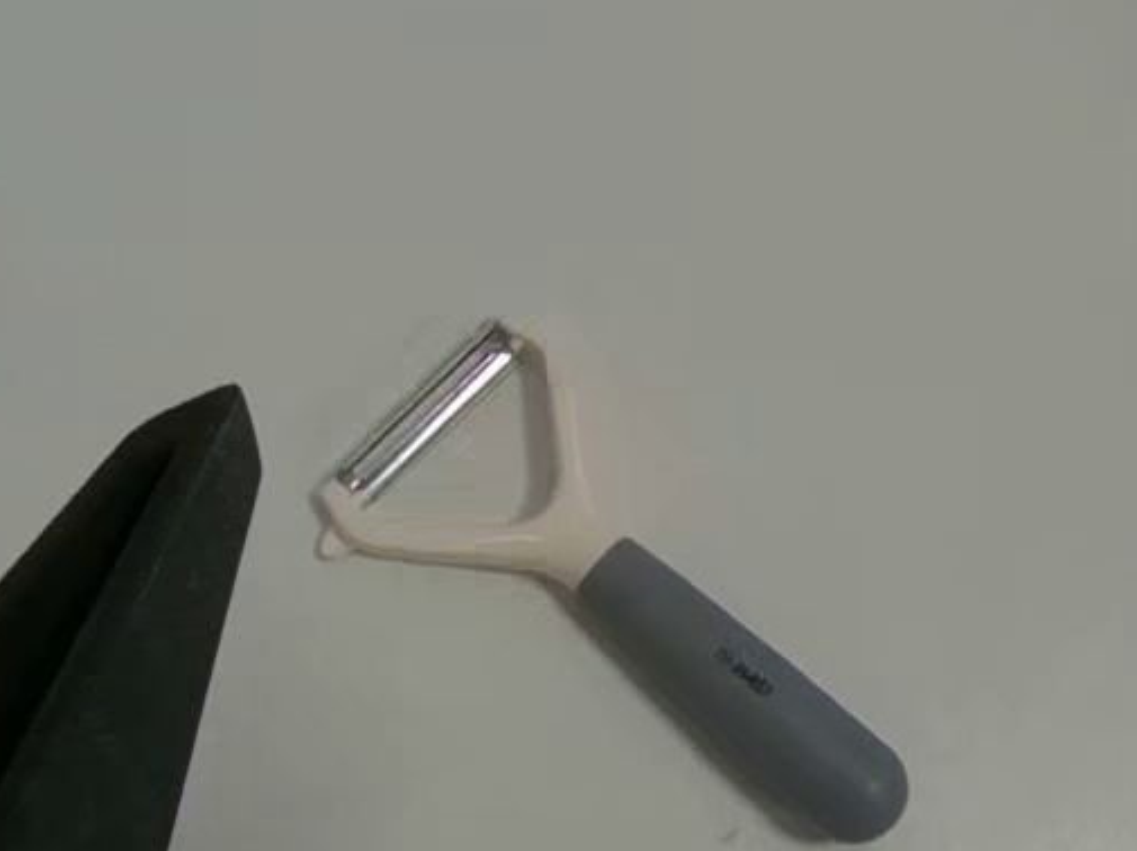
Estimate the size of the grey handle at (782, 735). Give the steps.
Real size ~ 8.5 cm
Edge pixels: (588, 571), (890, 827)
Size in the image = sqrt((890 - 588)**2 + (827 - 571)**2) = 396 px
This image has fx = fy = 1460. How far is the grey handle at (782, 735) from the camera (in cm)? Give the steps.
Depth = focal length * real size / size in the image = 1460 * 8.5 / 396 = 31.3 cm
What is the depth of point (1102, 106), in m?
0.396
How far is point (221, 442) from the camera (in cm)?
11.3
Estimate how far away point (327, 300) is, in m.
0.345
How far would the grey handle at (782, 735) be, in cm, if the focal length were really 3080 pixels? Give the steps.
Depth = focal length * real size / size in the image = 3080 * 8.5 / 396 = 66.1 cm
